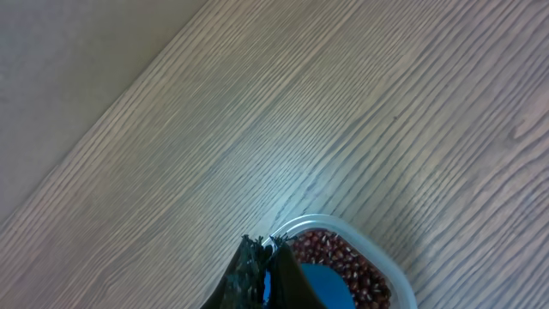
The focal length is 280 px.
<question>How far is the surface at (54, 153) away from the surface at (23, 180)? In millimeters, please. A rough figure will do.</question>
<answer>47 millimetres</answer>
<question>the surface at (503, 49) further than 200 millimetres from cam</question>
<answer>Yep</answer>
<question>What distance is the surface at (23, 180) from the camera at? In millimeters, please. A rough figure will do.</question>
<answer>340 millimetres</answer>
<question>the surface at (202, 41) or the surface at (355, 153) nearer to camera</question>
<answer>The surface at (355, 153)</answer>
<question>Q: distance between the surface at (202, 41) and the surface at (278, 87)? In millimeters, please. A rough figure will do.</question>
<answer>124 millimetres</answer>
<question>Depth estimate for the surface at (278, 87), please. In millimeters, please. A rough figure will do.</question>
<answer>322 millimetres</answer>
